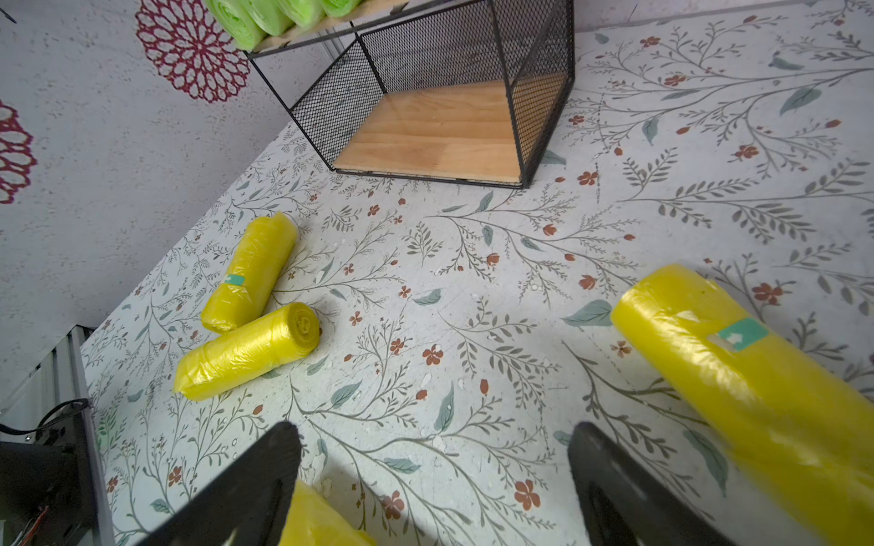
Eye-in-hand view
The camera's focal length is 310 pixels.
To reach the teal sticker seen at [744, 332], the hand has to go right.
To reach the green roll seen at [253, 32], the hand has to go left.
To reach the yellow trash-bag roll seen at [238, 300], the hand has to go left.
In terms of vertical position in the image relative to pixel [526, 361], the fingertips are further down.
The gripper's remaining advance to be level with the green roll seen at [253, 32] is 30 centimeters.
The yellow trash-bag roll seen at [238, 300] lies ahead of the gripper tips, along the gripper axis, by 21 centimeters.
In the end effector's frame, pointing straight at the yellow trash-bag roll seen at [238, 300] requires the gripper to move down.
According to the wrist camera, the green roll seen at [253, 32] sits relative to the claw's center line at 15 centimeters up.
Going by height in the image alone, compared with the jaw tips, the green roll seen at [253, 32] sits higher.
